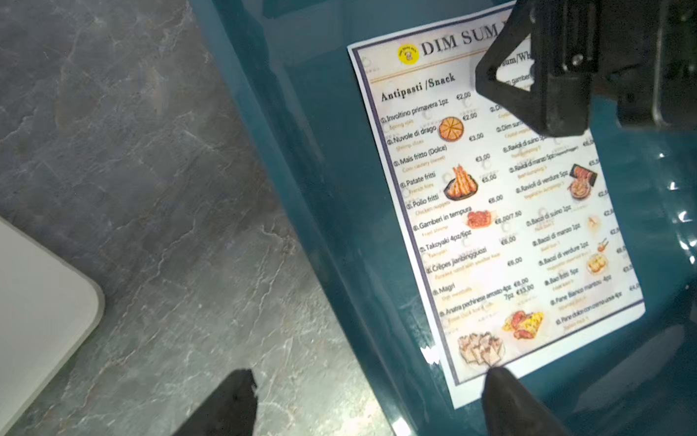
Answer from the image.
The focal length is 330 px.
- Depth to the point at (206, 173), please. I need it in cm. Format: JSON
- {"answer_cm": 19}
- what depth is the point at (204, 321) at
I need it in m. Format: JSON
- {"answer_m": 0.19}
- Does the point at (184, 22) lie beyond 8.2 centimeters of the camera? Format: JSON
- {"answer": true}
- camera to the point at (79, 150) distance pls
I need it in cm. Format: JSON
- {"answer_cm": 18}
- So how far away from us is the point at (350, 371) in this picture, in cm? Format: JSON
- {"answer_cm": 20}
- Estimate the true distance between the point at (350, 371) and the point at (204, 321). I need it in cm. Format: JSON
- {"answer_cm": 9}
